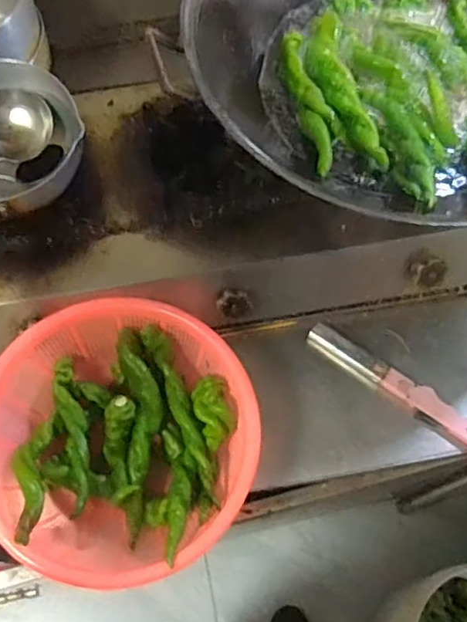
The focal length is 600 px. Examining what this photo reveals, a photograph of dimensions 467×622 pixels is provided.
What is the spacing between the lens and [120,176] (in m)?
0.817

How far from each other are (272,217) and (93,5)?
524 millimetres

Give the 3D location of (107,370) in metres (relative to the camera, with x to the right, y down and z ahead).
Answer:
(-0.169, 0.081, 0.799)

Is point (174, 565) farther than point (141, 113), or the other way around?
point (141, 113)

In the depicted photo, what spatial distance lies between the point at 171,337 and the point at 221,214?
0.183m

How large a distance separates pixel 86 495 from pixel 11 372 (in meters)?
0.170

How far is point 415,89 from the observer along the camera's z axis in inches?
29.63

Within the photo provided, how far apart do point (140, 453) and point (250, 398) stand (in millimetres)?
147

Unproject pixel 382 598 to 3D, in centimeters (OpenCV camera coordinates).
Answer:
(36.4, 70.4, 145.3)

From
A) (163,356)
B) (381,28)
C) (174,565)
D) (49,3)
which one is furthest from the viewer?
(49,3)

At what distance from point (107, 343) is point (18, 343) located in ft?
0.380

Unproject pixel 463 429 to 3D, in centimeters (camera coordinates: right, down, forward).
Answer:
(28.8, 14.9, 76.2)

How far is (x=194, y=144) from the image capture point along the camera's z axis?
810mm

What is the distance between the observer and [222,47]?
0.742 m

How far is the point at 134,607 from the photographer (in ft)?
4.553

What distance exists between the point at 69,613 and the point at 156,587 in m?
0.222

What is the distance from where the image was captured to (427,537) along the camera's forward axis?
57.88 inches

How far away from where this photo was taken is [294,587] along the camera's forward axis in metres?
1.410

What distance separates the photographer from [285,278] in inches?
32.36

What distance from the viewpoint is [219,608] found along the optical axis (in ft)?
4.400

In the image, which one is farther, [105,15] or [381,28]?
[105,15]

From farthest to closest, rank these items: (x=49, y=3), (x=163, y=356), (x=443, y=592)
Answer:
(x=443, y=592)
(x=49, y=3)
(x=163, y=356)

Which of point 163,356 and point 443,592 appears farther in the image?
point 443,592
